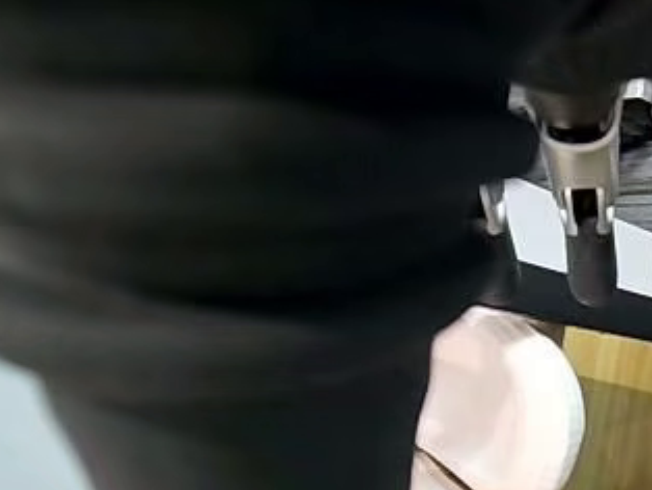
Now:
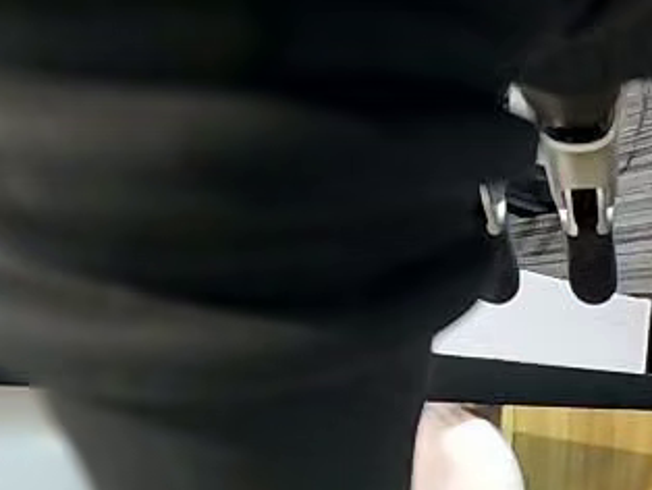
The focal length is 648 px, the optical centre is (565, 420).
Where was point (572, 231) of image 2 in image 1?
on the gripper
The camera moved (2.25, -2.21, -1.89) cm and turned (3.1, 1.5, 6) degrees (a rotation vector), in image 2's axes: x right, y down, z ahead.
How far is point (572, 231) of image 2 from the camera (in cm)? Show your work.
In image 1: it moves with the camera, so can't triangulate
Depth by eye ≈ 16.1 cm
